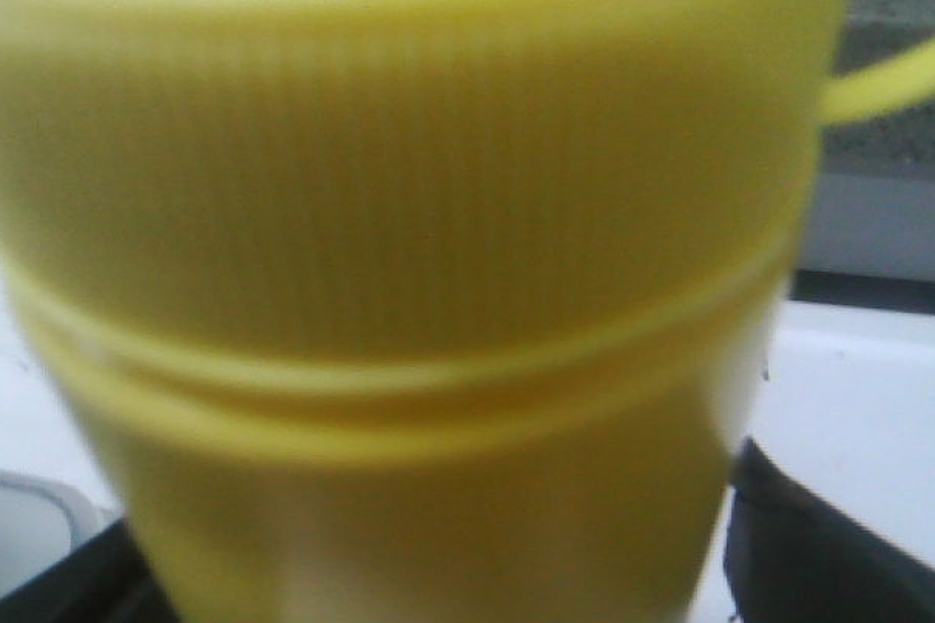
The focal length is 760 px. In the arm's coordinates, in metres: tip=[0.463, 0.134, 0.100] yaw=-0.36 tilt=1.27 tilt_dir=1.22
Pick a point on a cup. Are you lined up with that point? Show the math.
Cup: at (395, 267)
Where the gripper would land, going straight down: (479, 595)
Error right in the picture ~ -0.013 m
Error up in the picture ~ 0.053 m
Picture right, in the arm's axes = (cos(yaw), sin(yaw)) = (cos(-0.36), sin(-0.36)) = (0.936, -0.352)
Picture up, in the arm's axes = (-sin(yaw), cos(yaw)) = (0.352, 0.936)
Move = error right * picture right + error up * picture up = -0.013 * (0.936, -0.352) + 0.053 * (0.352, 0.936) = (0.006, 0.054) m
New position = tip + move = (0.463, 0.134) + (0.006, 0.054) = (0.469, 0.188) m
Length of the move = sqrt(0.006**2 + 0.054**2) = 0.054 m
Lined up (within 0.02 m)? 0.054 >= 0.02, so no
